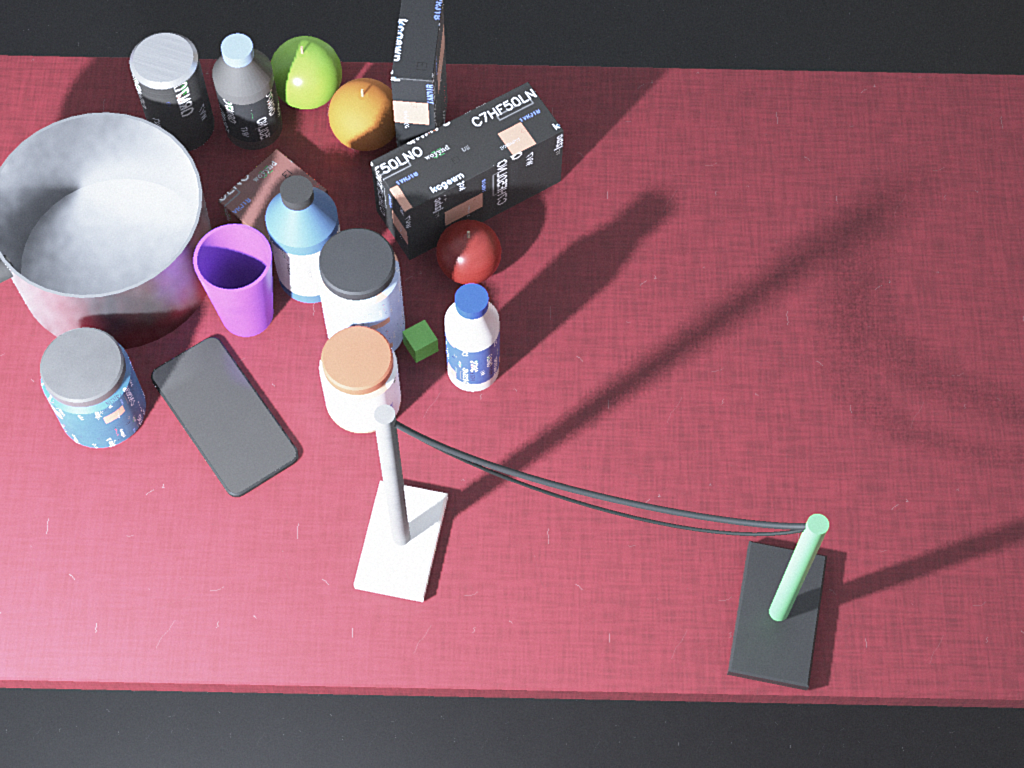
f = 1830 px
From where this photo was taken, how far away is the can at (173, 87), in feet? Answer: 5.8 feet
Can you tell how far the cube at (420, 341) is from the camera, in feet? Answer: 5.7 feet
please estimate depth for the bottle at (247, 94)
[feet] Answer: 5.8 feet
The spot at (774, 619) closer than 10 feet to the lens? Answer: yes
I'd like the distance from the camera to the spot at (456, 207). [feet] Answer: 5.8 feet
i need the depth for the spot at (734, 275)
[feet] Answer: 5.9 feet
